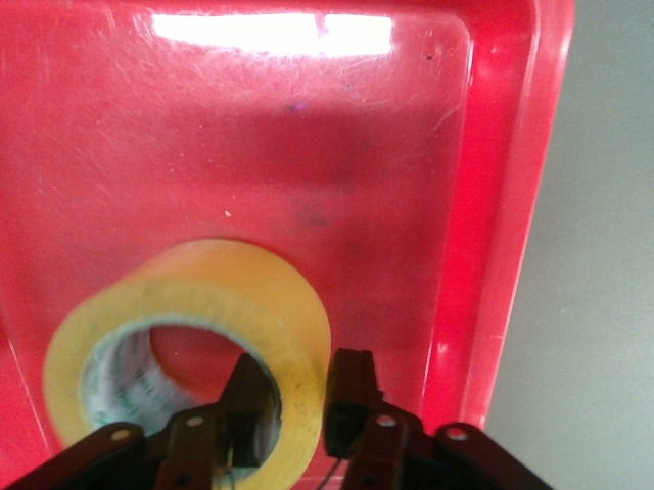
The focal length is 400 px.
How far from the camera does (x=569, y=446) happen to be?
0.249 metres

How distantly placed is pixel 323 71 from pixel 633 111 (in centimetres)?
13.8

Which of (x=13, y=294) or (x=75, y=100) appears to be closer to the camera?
(x=75, y=100)

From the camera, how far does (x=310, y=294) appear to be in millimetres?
182

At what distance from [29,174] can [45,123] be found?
0.024m

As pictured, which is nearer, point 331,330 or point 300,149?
point 300,149

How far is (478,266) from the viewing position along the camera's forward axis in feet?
0.577

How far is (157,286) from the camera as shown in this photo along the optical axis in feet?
0.408

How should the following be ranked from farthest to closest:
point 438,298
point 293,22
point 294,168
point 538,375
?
point 538,375, point 438,298, point 294,168, point 293,22

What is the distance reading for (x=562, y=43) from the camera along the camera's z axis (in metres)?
0.136

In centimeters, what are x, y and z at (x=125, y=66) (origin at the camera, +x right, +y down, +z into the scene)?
(-8.1, -7.1, 15.5)

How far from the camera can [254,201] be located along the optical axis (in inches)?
7.02

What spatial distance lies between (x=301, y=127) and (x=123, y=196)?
0.278ft

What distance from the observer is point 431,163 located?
176 millimetres

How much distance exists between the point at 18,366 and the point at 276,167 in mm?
172

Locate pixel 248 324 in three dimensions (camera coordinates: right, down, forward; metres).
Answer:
(-0.026, 0.025, 0.126)

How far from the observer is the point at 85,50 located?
0.498ft

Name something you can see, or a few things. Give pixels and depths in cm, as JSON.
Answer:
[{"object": "tape", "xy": [275, 297], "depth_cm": 14.0}, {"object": "tray floor", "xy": [308, 133], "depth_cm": 16.8}]
